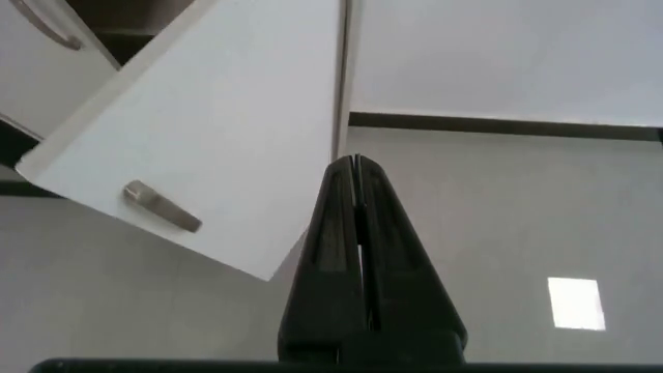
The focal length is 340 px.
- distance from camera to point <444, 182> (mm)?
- 1054 mm
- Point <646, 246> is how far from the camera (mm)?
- 974 mm
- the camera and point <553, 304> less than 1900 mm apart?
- yes
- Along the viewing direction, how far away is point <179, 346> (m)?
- 0.912 m
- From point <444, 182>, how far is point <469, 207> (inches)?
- 4.1 in
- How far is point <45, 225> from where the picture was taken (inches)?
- 40.9 in
